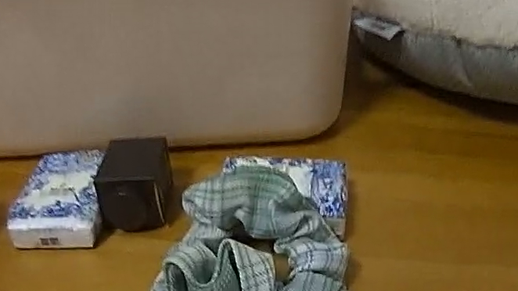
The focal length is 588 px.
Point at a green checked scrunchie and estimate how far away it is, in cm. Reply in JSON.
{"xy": [252, 271], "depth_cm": 22.2}
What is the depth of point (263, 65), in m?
0.31
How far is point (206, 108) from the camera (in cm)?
32.5
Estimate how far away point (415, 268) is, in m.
0.28
